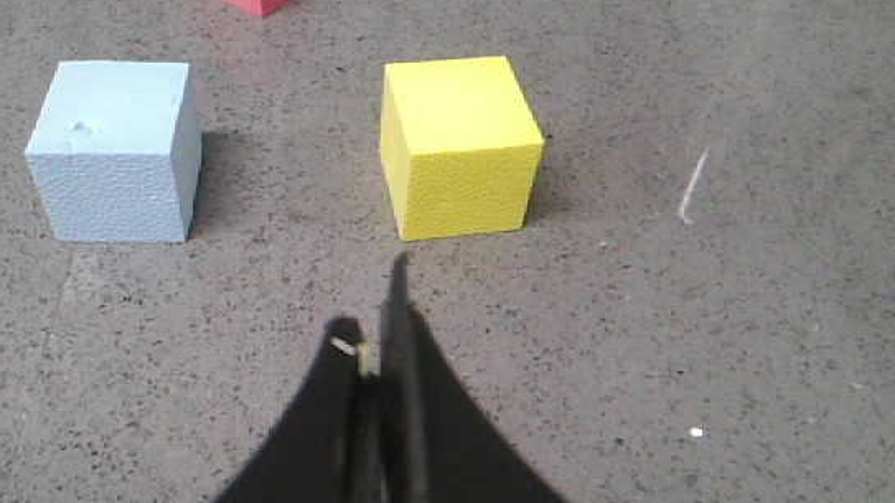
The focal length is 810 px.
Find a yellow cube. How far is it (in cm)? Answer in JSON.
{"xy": [460, 144], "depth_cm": 34.7}
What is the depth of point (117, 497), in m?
0.298
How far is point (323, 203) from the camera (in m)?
0.400
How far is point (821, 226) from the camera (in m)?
0.400
